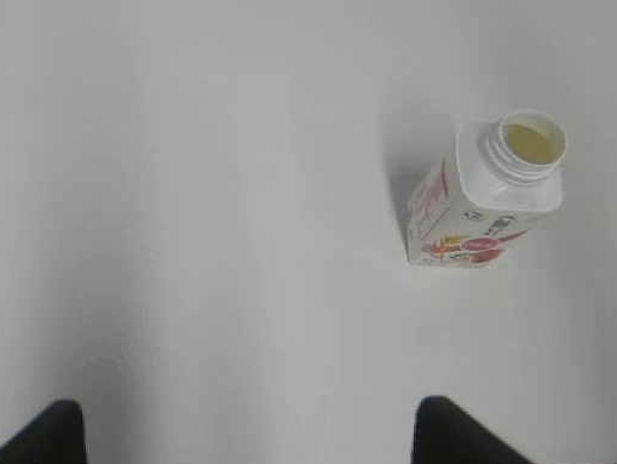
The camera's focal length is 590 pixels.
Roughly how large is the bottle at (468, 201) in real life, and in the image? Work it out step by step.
Real size ~ 12.0 cm
Edges: (409, 253), (560, 124)
Size in the image = sqrt((560 - 409)**2 + (253 - 124)**2) = 199 px
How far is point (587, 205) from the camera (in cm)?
41.9
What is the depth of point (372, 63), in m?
0.464
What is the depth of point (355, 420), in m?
0.369
